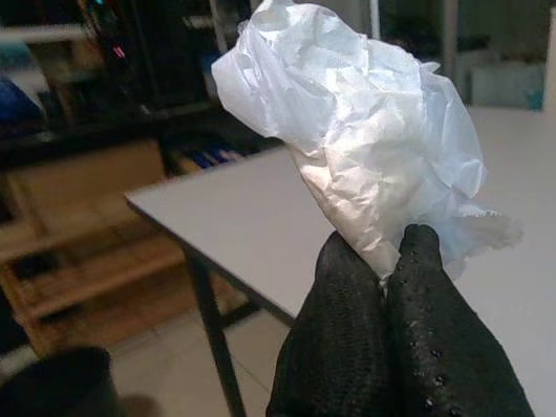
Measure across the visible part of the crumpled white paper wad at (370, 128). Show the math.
Physical span ≈ 8.3 cm
Opposite edges: (258, 5), (482, 251)
Span in the image = √((482 - 258)² + (251 - 5)²) = 333 px
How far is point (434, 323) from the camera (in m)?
0.063
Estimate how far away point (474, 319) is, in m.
0.066
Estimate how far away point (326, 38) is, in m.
0.095
